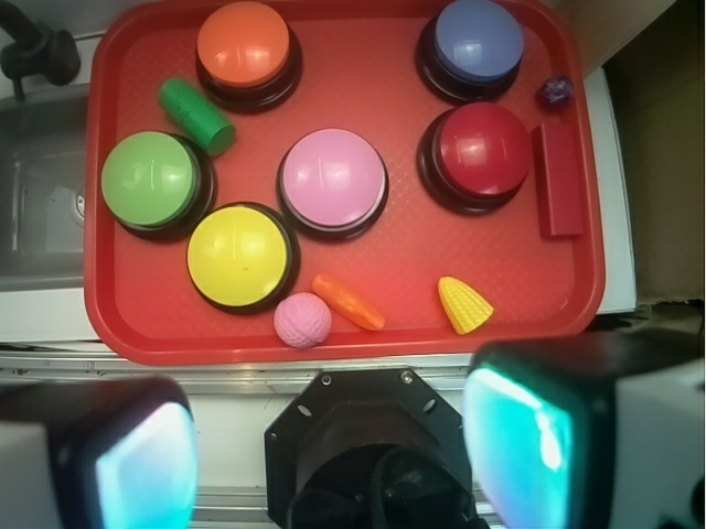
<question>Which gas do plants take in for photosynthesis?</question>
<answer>Carbon dioxide</answer>
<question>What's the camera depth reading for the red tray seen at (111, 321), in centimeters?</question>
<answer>27.5 centimetres.</answer>
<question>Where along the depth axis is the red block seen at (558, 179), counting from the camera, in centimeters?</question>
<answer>27.8 centimetres.</answer>
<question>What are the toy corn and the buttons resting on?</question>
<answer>A red tray</answer>
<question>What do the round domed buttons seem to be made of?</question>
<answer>Shiny plastic</answer>
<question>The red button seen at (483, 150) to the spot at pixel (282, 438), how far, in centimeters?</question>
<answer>25.8 centimetres.</answer>
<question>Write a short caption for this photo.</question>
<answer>Colorful push buttons and small toys sit on a tray in front of a robot gripper.</answer>
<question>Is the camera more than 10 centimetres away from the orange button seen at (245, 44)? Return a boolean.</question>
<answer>True</answer>
